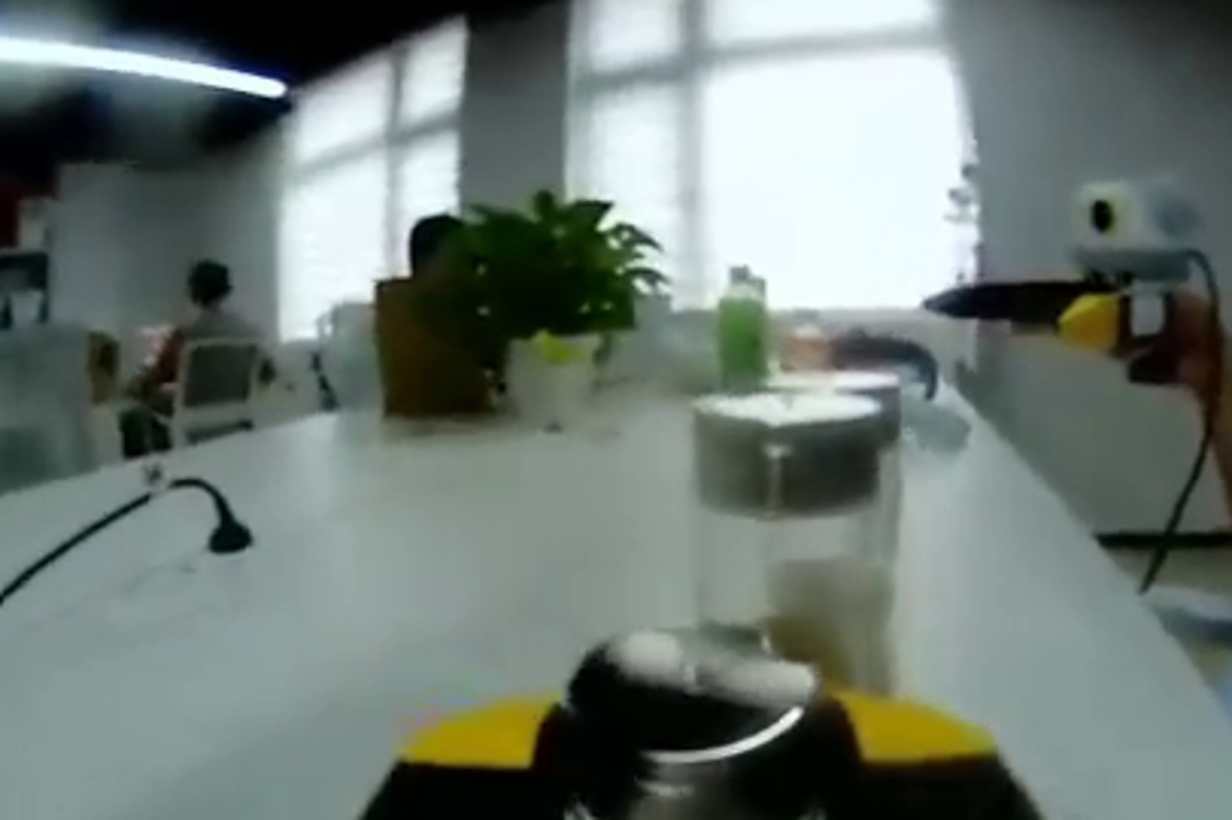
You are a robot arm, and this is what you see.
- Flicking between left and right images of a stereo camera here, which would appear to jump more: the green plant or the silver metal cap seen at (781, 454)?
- The silver metal cap.
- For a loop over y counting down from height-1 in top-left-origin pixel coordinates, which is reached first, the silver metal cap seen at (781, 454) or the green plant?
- The silver metal cap.
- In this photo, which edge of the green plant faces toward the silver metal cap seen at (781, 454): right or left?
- Right.
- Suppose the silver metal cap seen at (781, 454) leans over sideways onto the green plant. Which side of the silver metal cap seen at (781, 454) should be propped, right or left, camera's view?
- Left.
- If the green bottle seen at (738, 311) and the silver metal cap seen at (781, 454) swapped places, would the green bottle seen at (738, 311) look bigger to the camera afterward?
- Yes.
